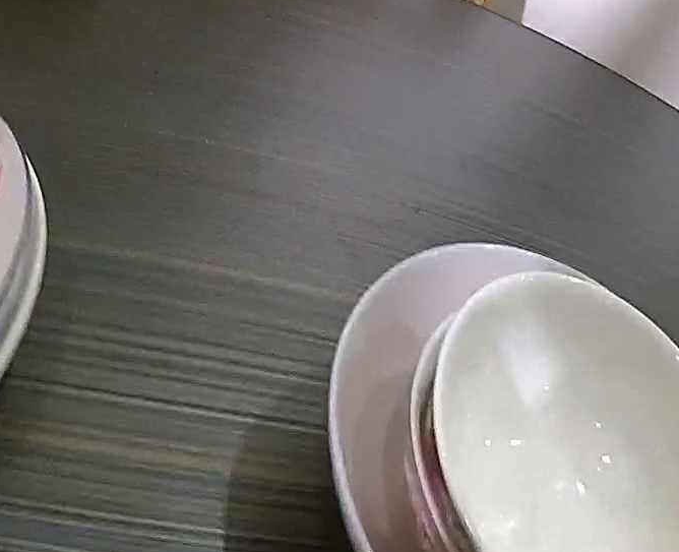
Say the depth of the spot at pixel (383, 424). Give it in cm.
13.9 cm
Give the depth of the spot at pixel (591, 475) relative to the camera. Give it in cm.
15.8 cm
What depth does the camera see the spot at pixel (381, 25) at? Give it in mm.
418 mm
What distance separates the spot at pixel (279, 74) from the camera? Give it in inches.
13.0 in
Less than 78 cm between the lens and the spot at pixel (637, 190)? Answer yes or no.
Yes
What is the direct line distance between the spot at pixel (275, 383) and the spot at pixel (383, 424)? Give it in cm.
7.6 cm
